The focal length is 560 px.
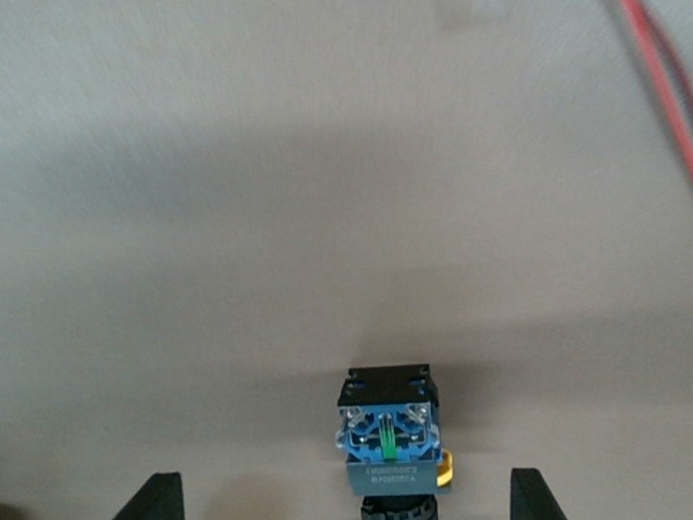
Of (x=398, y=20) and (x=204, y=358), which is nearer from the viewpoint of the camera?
(x=398, y=20)

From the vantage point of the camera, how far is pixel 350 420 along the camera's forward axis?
0.641 feet

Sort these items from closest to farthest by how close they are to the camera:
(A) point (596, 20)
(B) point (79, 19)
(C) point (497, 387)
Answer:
(A) point (596, 20), (B) point (79, 19), (C) point (497, 387)

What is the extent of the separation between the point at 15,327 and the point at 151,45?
0.414ft

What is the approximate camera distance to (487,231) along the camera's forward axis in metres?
0.193

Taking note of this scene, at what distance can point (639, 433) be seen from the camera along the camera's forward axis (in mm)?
209

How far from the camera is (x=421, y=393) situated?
0.638 ft

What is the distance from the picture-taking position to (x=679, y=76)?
0.169m

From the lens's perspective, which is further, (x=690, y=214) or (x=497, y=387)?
(x=497, y=387)

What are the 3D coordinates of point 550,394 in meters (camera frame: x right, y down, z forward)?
(0.079, 0.052, 0.209)

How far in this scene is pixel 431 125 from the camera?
0.185 meters

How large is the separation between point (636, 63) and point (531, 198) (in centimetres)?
5.3

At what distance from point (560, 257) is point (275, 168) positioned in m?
0.105

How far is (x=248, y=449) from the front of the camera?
0.770 ft

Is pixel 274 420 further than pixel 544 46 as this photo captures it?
Yes

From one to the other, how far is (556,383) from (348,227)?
0.327 ft

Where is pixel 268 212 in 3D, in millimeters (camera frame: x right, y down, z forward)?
(-28, -17, 202)

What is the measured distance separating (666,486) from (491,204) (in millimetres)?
139

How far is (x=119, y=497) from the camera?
0.823 ft

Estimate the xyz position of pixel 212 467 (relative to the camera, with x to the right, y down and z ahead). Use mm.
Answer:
(-57, 89, 240)

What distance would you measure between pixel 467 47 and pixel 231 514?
0.701ft

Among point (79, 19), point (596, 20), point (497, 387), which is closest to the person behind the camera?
point (596, 20)

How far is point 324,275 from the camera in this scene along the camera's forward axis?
0.206m
